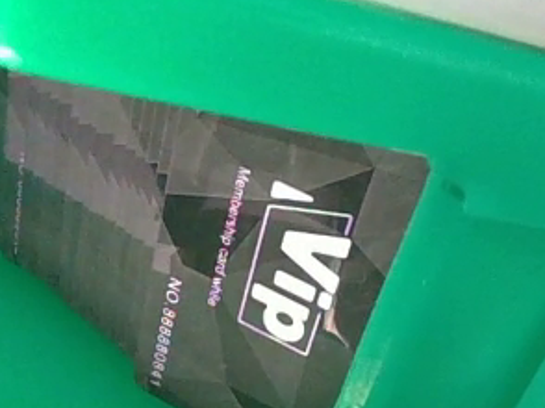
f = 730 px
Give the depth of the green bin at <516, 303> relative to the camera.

About 7.5 cm.

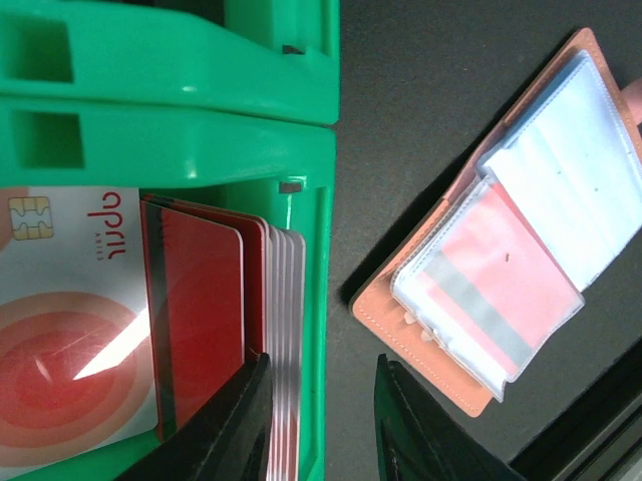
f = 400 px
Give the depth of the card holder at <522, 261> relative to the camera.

About 17.3 cm.

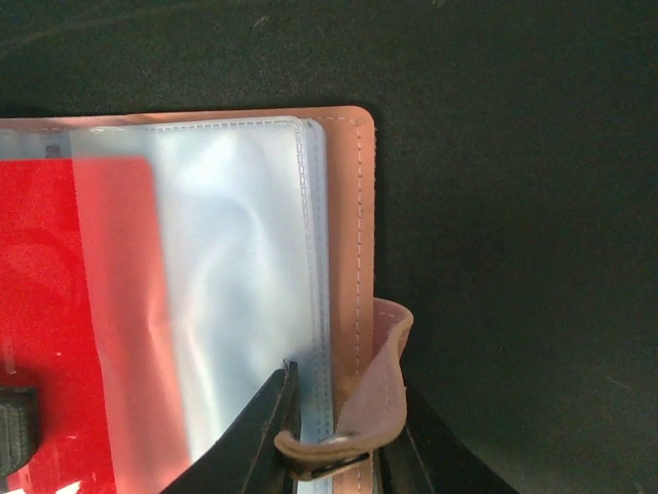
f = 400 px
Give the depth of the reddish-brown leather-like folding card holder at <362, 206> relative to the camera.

About 9.0 cm.

